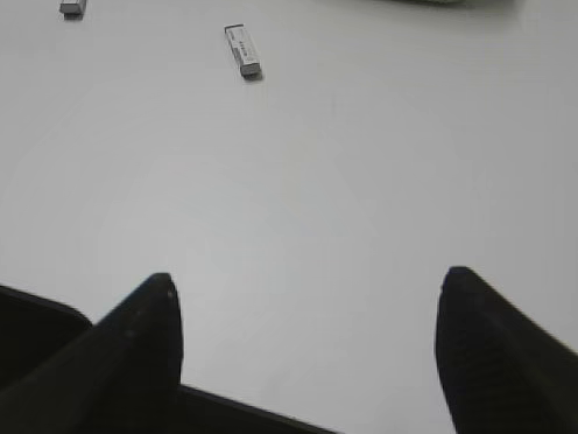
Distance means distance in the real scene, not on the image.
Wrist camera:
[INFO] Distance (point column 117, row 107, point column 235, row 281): 0.172 m.
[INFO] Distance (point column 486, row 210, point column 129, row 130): 0.264 m.
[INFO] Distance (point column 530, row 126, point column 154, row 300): 0.401 m.
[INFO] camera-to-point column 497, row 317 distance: 0.095 m.
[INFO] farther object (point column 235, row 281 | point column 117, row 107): Point column 117, row 107.
